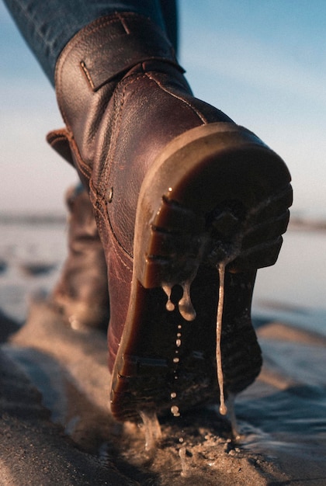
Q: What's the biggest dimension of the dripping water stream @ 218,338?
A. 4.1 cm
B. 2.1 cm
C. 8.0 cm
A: C
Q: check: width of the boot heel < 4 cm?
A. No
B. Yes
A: A
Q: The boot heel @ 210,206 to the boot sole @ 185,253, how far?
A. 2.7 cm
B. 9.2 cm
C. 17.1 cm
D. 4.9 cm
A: A
